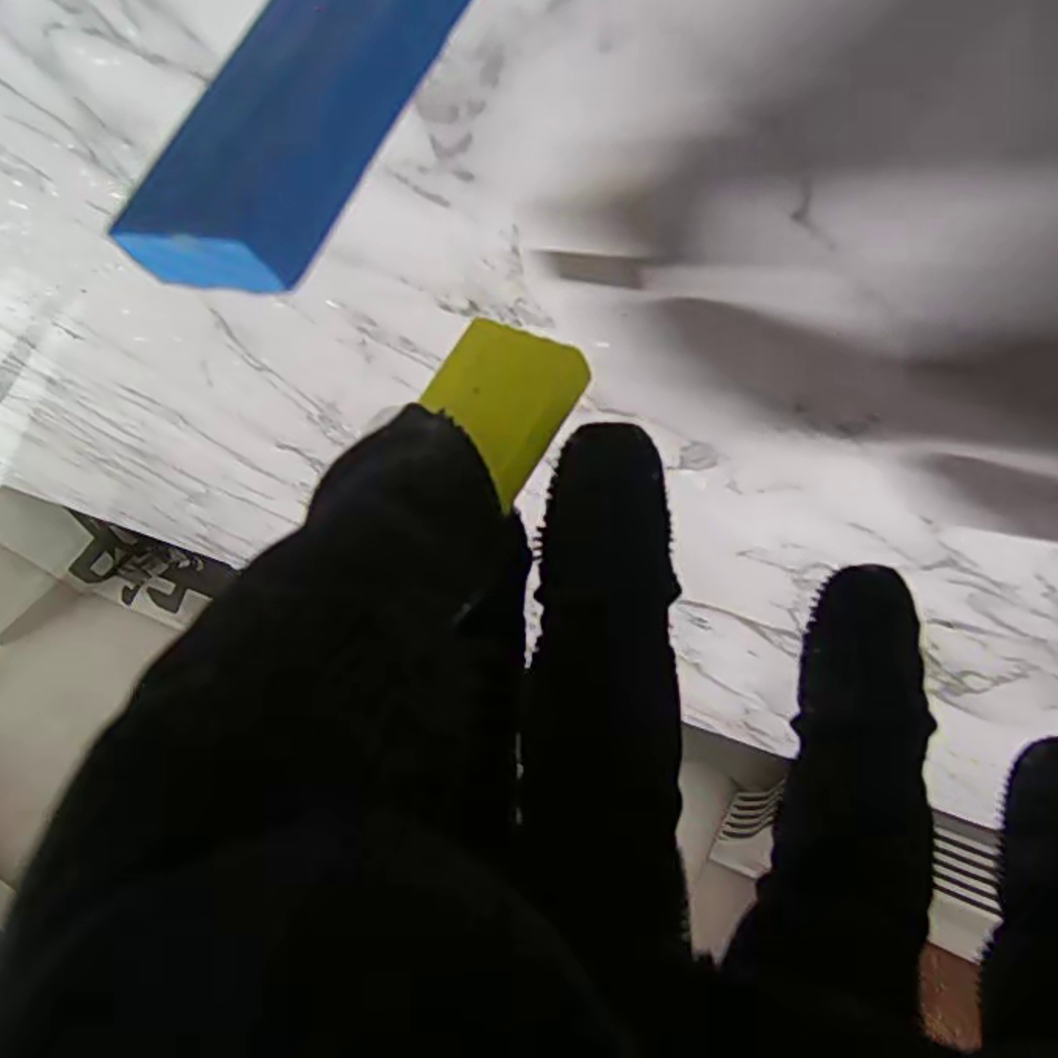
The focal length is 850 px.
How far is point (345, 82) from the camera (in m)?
0.074
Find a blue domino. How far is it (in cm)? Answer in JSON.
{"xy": [228, 217], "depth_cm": 7.0}
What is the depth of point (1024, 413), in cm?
11.9
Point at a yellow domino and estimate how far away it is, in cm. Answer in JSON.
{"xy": [509, 382], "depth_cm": 11.8}
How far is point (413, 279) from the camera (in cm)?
15.1
